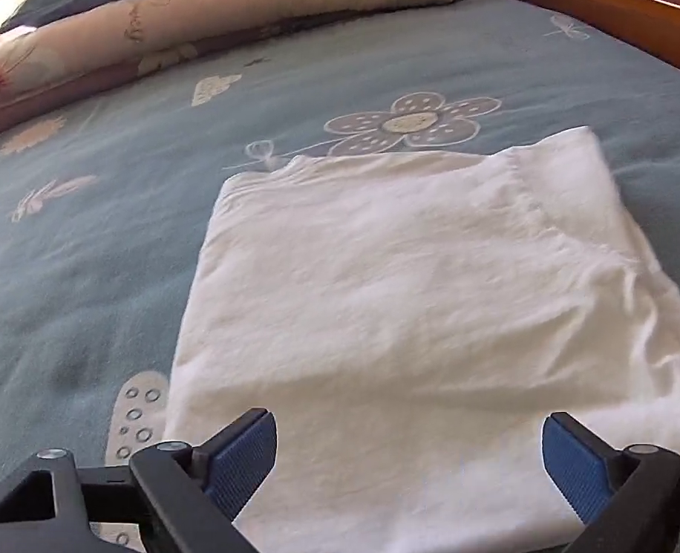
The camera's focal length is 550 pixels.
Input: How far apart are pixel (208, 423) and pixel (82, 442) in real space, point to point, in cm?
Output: 9.5 centimetres
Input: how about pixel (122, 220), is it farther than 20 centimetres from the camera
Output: yes
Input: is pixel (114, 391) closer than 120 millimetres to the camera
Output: no
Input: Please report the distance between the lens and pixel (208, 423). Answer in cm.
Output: 21.9 centimetres
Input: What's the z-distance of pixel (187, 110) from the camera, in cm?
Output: 66.4 centimetres
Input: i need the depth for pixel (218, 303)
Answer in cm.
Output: 28.4 centimetres
